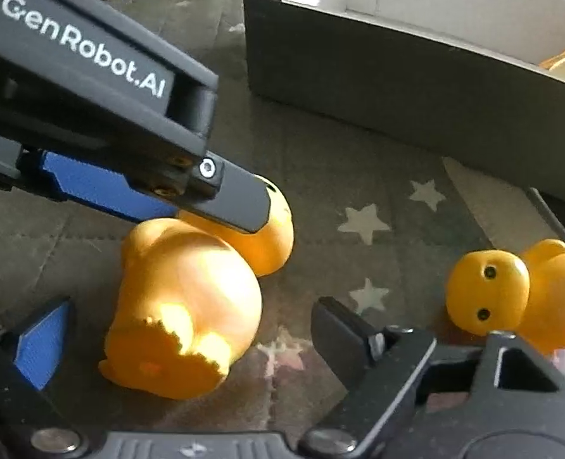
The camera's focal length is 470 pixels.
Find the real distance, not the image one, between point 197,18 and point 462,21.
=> I'd say 25.0 cm.
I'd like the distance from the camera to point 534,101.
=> Estimated at 20.7 cm.
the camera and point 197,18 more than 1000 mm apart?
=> no
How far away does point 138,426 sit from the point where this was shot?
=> I'd estimate 14.5 cm.
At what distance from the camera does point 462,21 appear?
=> Approximately 36.5 cm.
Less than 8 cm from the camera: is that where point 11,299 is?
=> no
